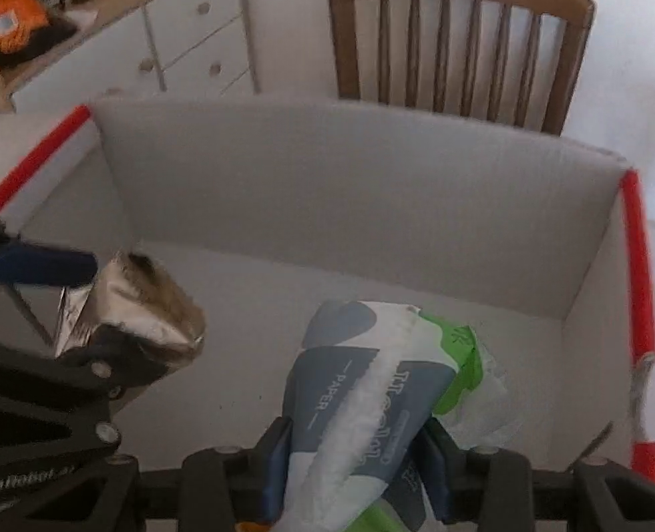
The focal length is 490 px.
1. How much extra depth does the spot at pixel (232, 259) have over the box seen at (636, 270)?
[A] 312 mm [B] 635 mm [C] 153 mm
[C] 153 mm
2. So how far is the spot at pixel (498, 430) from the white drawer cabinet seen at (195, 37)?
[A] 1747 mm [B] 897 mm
[B] 897 mm
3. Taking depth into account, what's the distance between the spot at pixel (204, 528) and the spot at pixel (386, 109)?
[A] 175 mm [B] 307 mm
[A] 175 mm
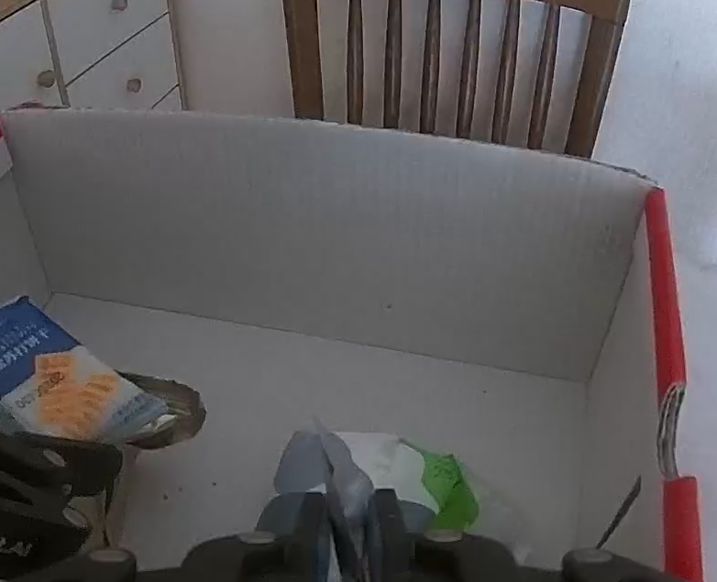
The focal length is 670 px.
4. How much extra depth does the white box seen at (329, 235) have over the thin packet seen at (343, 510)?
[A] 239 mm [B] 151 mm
[B] 151 mm
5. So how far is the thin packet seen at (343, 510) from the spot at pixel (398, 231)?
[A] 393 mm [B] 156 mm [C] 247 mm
[B] 156 mm
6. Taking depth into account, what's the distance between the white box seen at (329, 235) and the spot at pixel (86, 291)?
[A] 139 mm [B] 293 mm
[A] 139 mm
